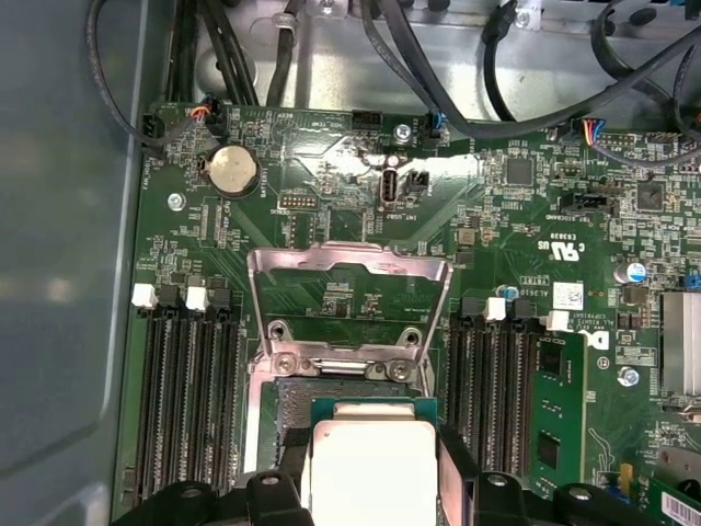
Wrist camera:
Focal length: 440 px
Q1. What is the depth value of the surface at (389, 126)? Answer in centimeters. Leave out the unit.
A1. 18.9

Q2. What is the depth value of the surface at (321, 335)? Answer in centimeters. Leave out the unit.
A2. 18.1

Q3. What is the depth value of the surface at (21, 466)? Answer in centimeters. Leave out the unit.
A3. 12.6

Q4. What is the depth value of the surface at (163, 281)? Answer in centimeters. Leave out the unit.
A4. 18.2

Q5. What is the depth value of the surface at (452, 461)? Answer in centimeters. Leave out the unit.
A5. 12.4

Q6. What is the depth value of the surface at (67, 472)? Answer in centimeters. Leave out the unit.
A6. 14.8

